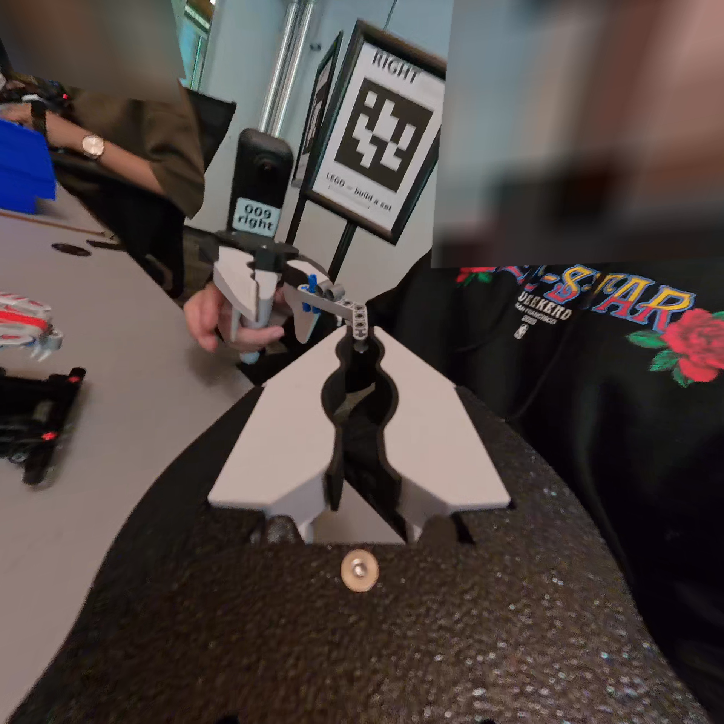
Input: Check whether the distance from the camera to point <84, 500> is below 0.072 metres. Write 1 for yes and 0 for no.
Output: 0
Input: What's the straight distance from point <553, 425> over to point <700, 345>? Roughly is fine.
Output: 0.12 metres
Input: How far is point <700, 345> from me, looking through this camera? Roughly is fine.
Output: 0.23 metres
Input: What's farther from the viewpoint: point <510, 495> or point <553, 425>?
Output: point <553, 425>
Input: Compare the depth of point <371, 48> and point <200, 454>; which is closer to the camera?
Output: point <200, 454>
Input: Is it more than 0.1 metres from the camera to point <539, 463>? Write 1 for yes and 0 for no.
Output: 0
